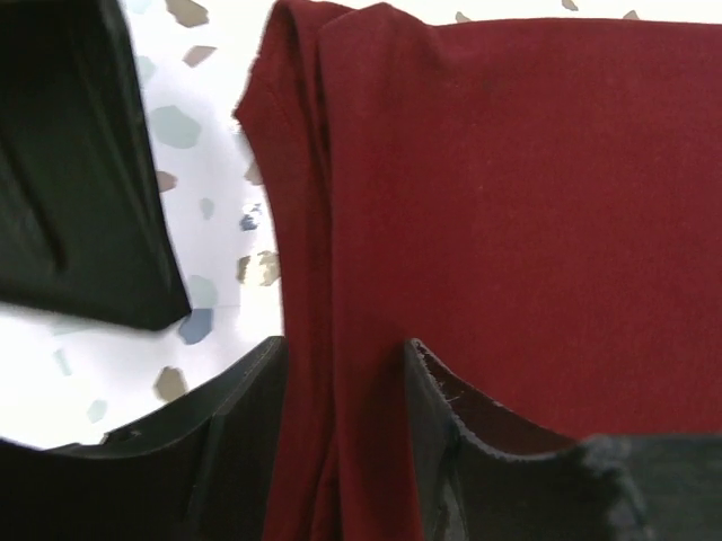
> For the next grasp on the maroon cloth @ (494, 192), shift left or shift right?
right
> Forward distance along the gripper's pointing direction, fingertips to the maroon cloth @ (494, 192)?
2.3 inches
